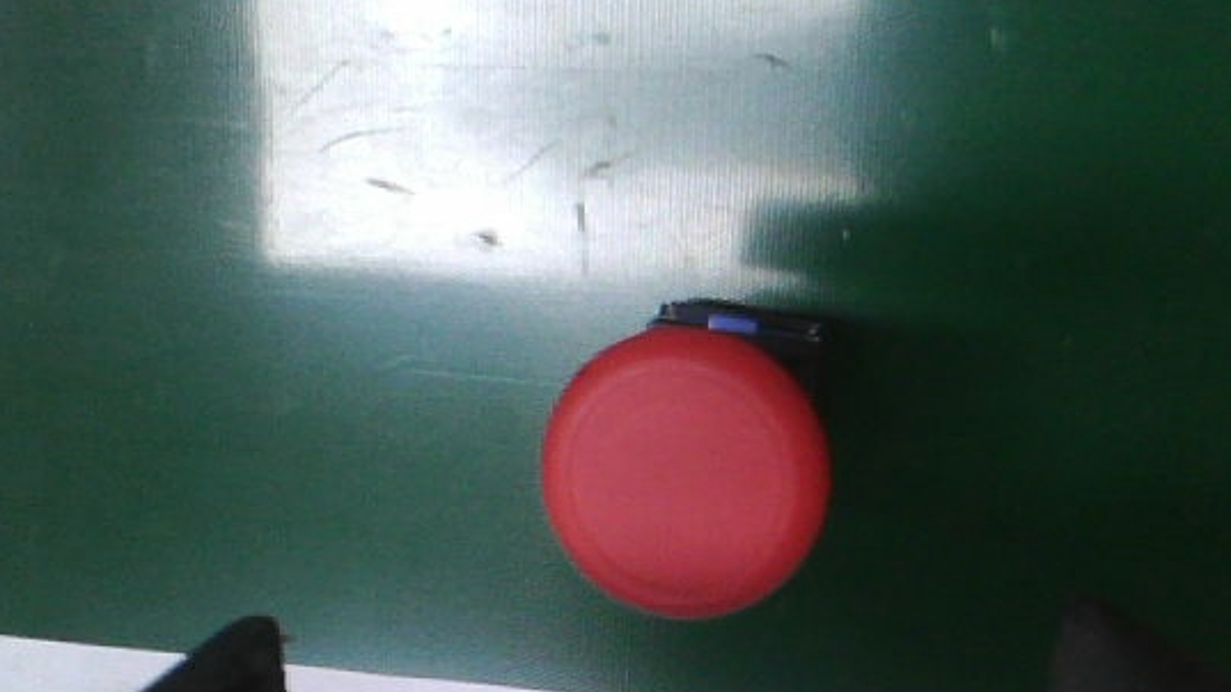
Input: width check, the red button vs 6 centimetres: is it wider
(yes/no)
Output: no
